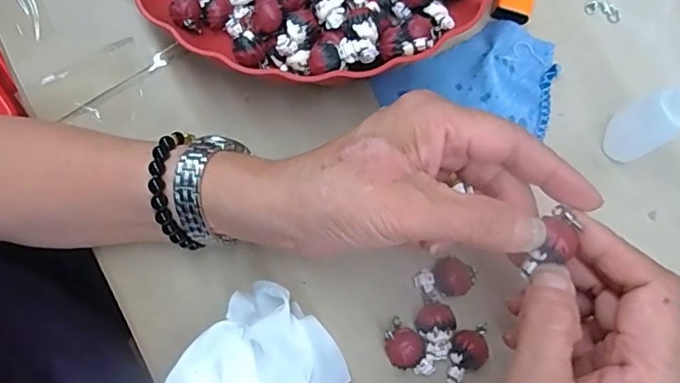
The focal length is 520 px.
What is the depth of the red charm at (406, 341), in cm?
27.9
